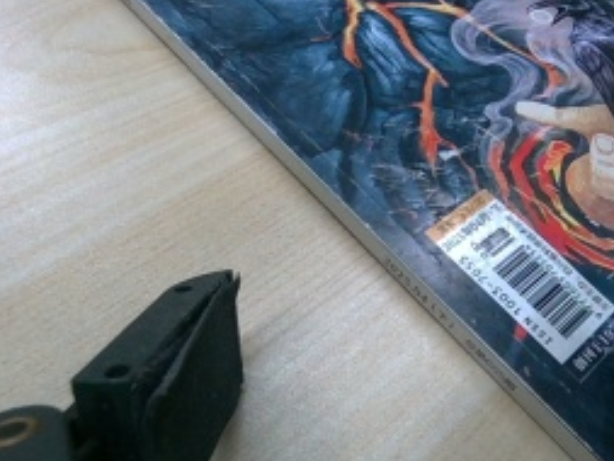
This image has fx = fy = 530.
Q1. Tell me the actual length of the white barcode label near x=486, y=238. Report lengths in cm. A rough figure will do. Answer in a sentence.
A1. Judging from the image, the white barcode label near x=486, y=238 is about 4 centimeters long.

Q2. What distance is the white barcode label near x=486, y=238 from the camera at? Report lengths in cm. A rough figure will do. Answer in a sentence.
A2. The white barcode label near x=486, y=238 has a depth from the camera of 12 centimeters.

